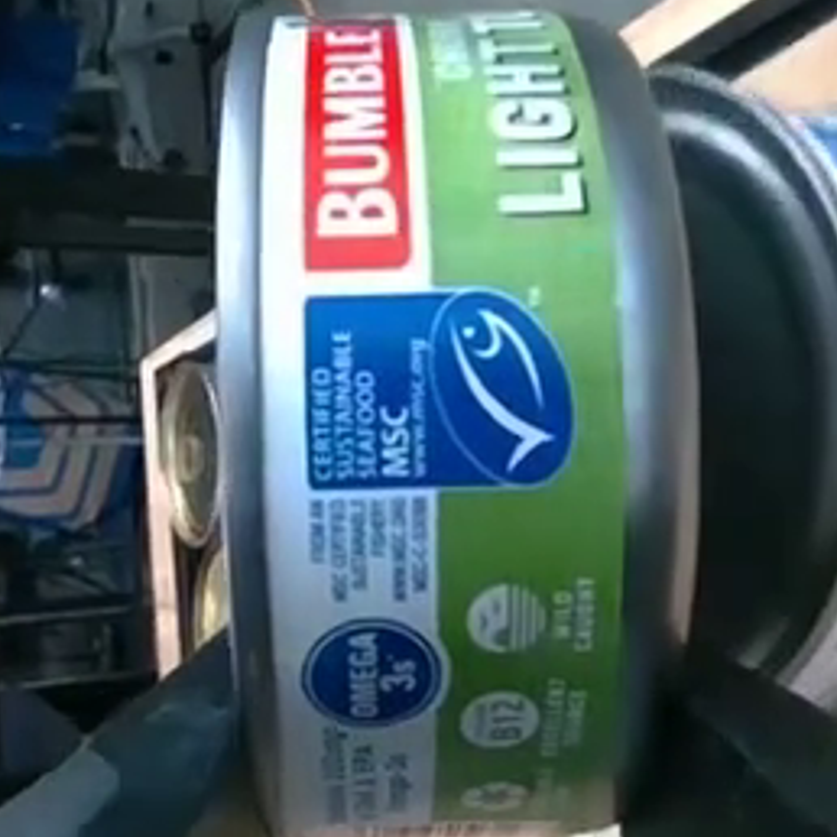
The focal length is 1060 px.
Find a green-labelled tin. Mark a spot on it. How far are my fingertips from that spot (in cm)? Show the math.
Where the fingertips would meet: at (457, 656), depth ≈ 10.9 cm
Green-labelled tin: at (449, 228), depth ≈ 7.6 cm
Forward = object depth - fingertip depth = 7.6 - 10.9 = -3.3 cm
Right of the fingertips ≈ -0.4 cm
Down from the fingertips ≈ -3.6 cm
Total distance = sqrt(forward^2 + right^2 + down^2) = sqrt((-3.3)^2 + (-0.4)^2 + (-3.6)^2) = 4.9 cm
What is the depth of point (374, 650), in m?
0.078
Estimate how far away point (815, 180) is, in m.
0.110
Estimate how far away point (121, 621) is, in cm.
353.7
